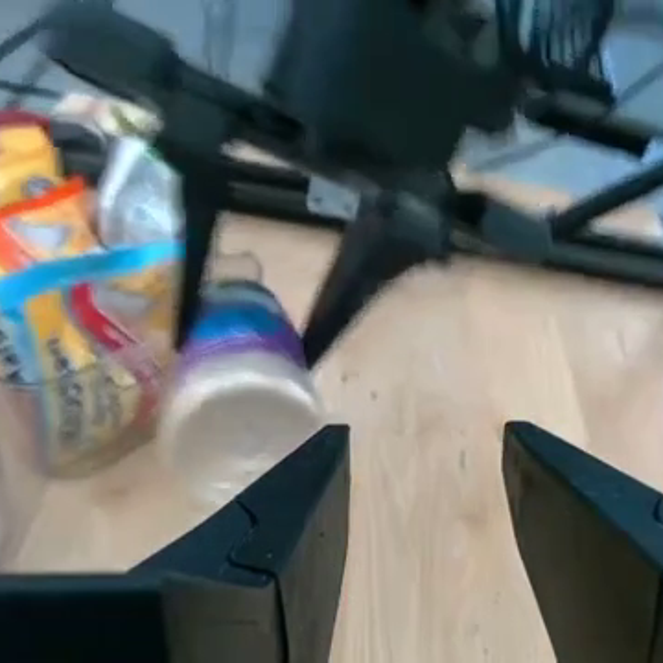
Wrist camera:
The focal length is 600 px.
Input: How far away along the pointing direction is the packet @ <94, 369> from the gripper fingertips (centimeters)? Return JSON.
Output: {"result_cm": 19.8}
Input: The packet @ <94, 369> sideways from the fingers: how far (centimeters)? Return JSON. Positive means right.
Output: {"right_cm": -15.8}
